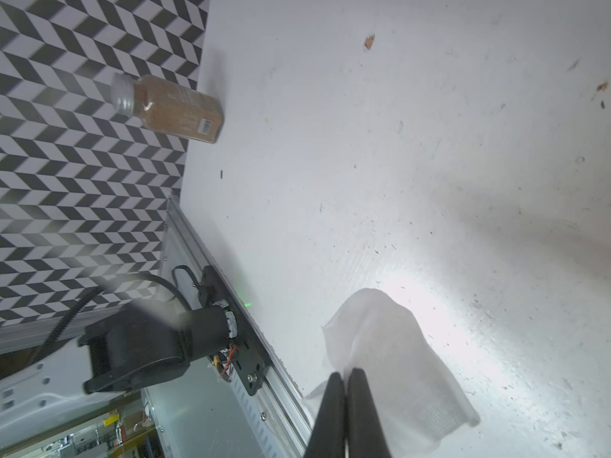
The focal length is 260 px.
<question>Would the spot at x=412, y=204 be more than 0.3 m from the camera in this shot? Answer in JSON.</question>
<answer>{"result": false}</answer>
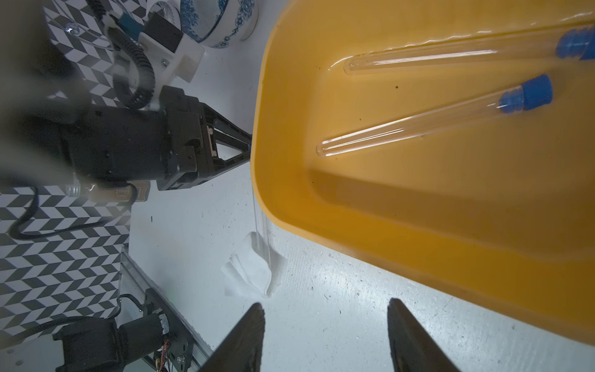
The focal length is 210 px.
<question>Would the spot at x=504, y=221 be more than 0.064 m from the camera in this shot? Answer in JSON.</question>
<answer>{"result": true}</answer>
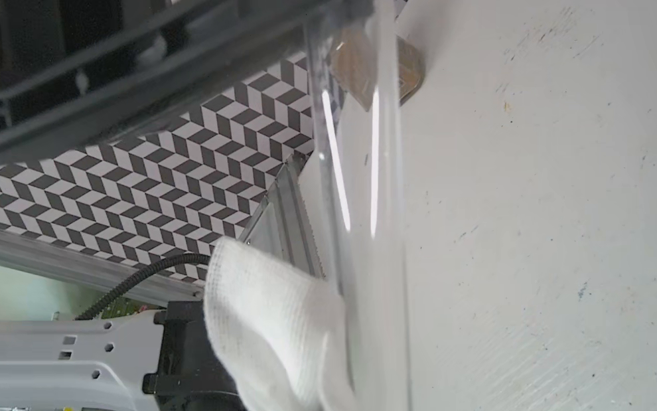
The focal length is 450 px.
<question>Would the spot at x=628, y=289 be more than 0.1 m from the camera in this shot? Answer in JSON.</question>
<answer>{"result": true}</answer>
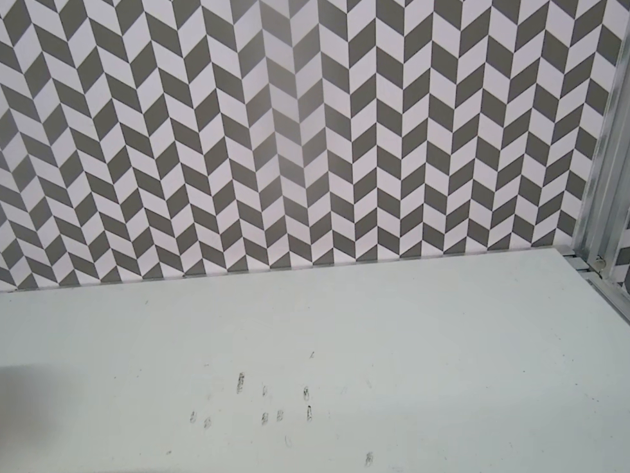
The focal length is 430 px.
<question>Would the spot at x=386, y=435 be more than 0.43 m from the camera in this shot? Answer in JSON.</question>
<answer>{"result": false}</answer>
